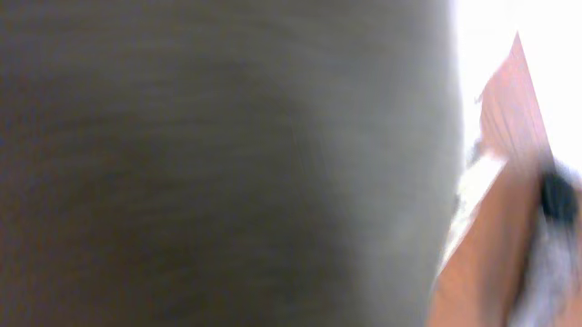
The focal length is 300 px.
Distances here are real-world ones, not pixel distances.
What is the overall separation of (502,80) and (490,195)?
0.497 feet

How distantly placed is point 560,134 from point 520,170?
20.8cm

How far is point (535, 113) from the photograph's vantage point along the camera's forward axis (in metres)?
0.522

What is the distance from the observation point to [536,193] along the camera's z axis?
64.0 centimetres

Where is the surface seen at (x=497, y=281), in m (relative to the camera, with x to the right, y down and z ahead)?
(0.350, 0.200, 0.499)

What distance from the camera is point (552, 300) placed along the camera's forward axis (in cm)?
63.4

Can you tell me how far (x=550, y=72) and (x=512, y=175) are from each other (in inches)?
6.48

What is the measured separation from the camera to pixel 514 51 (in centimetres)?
38.0

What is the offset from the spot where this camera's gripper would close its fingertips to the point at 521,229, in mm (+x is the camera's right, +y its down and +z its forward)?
(455, 96, 486)

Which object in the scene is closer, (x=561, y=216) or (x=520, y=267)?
(x=520, y=267)

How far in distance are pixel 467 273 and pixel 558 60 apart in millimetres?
329

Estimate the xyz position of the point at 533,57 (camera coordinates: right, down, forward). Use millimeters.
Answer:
(347, -154, 422)

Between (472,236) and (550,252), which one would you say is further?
(550,252)

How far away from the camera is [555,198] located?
66.5cm

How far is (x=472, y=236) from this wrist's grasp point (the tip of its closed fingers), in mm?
358

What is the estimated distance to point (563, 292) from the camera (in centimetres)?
64.2

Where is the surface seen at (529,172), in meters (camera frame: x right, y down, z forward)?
(0.452, 0.016, 0.558)

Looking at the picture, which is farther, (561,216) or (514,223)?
(561,216)

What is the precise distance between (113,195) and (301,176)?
7.7 cm

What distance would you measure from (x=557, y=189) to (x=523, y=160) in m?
0.267

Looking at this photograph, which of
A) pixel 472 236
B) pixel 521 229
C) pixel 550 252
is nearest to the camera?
pixel 472 236

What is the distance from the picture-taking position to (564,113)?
0.534 m

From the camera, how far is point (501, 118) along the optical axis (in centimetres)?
38.2

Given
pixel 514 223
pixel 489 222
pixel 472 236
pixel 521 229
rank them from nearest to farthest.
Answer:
pixel 472 236, pixel 489 222, pixel 514 223, pixel 521 229

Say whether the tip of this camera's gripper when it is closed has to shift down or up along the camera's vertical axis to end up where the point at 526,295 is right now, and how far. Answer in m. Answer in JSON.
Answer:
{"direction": "down", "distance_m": 0.247}

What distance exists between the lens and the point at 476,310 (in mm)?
434
